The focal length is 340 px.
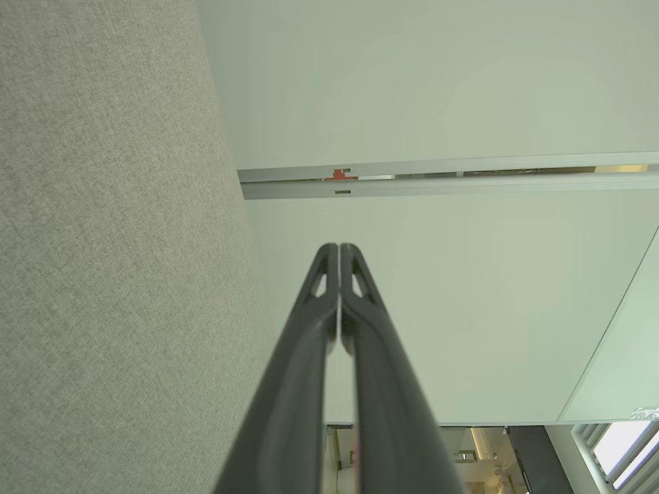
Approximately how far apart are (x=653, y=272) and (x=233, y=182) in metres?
0.96

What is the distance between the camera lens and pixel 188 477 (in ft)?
0.89

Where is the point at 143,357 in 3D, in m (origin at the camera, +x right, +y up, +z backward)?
(-0.124, -0.074, -0.222)

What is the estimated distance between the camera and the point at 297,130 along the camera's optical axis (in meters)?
0.69

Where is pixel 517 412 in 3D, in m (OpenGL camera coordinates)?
(0.624, -0.550, -1.109)

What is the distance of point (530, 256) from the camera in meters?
0.79

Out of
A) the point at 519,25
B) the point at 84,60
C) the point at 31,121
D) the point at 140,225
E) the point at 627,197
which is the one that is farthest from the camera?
the point at 627,197

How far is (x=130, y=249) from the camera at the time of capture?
21.1 centimetres

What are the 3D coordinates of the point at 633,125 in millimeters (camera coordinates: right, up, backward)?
(587, 234, -619)

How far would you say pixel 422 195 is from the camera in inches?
29.34

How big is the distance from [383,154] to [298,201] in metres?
0.22

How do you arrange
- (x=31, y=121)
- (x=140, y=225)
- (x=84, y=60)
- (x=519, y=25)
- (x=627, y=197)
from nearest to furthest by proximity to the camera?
1. (x=31, y=121)
2. (x=84, y=60)
3. (x=140, y=225)
4. (x=519, y=25)
5. (x=627, y=197)

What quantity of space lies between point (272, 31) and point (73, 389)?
0.63 metres

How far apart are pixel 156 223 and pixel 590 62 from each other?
0.75 m

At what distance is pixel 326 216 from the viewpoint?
792 mm

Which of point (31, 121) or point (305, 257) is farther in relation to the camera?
point (305, 257)

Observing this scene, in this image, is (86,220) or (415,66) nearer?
(86,220)

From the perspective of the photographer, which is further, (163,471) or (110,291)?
(163,471)

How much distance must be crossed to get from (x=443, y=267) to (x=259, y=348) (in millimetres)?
545

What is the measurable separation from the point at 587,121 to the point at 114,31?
0.77 meters

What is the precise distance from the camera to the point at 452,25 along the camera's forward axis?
570 millimetres

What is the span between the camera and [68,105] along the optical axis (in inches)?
6.50

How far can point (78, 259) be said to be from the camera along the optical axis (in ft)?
0.57
